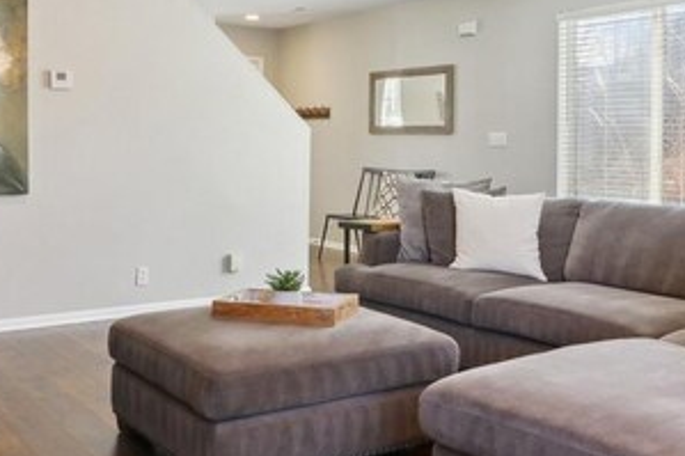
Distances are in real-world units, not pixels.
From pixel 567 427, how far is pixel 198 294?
4.05 meters

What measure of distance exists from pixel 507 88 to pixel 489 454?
190 inches

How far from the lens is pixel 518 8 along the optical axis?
254 inches

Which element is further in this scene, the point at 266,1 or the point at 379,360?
the point at 266,1

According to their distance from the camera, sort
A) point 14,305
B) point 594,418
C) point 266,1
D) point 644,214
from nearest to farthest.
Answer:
point 594,418 < point 644,214 < point 14,305 < point 266,1

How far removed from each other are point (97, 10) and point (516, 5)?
322 centimetres

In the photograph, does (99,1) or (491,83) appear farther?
(491,83)

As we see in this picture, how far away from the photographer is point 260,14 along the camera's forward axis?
27.4 feet

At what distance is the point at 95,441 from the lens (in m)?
3.22

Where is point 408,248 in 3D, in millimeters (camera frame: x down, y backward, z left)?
(106, -4668, -374)

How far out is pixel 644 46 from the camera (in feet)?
18.3

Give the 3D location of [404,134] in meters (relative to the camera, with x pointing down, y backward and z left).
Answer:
(-0.88, -7.69, -0.58)

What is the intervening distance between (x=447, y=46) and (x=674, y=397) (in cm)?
538

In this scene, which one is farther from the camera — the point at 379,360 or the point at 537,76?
the point at 537,76

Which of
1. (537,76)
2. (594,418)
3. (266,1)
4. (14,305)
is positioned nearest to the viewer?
(594,418)

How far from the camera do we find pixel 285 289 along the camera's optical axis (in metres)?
3.31

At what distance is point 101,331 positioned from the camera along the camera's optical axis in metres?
5.04

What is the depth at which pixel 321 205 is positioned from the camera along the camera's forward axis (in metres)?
8.92

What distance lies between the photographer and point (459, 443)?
7.47 ft

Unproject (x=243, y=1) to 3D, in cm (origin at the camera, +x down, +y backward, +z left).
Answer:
(-211, -762, 91)

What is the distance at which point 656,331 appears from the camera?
3185mm

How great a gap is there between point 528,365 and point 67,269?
11.9 feet

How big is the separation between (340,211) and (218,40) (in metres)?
3.21
